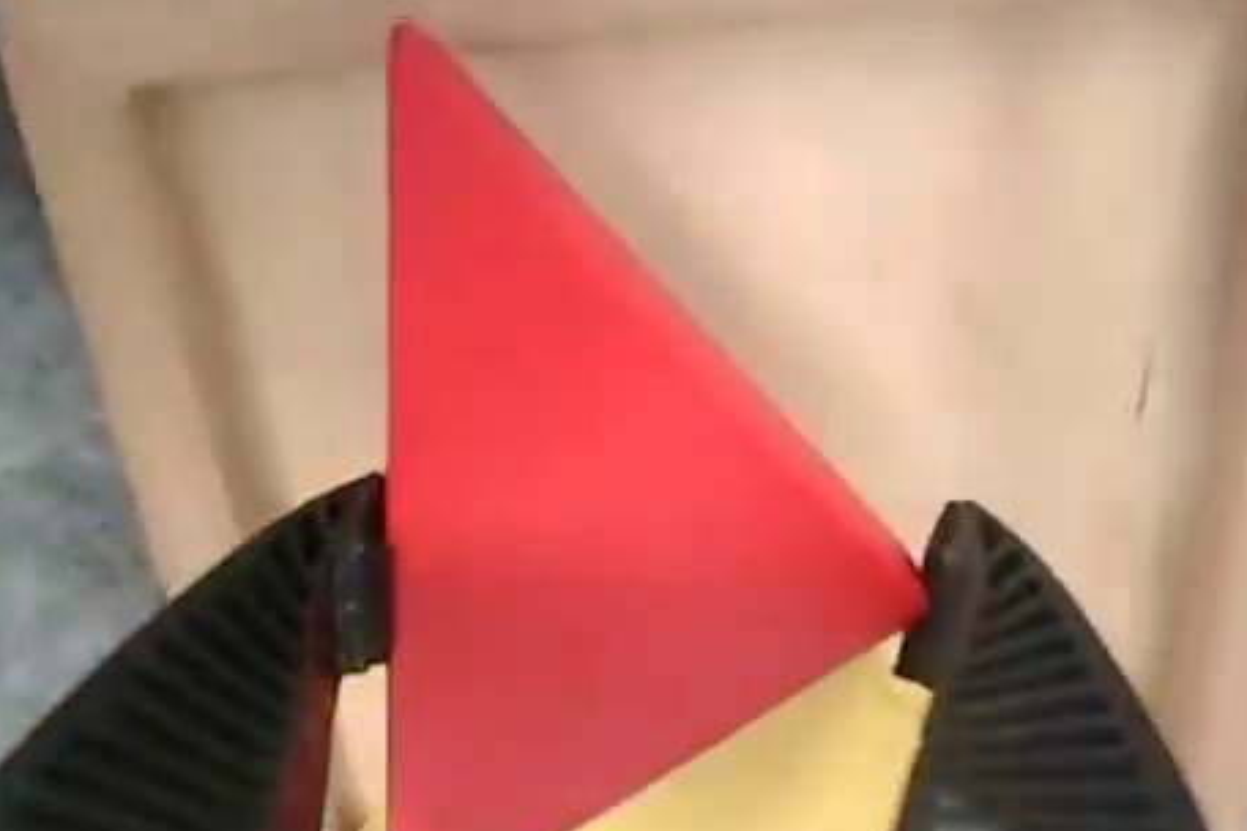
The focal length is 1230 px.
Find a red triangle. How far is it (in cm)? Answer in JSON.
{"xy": [572, 627], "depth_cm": 11.7}
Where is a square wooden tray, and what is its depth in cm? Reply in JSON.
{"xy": [64, 220], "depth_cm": 11.7}
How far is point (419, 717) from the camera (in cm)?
12.4
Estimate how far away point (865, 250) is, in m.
0.123
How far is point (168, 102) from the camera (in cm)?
11.6
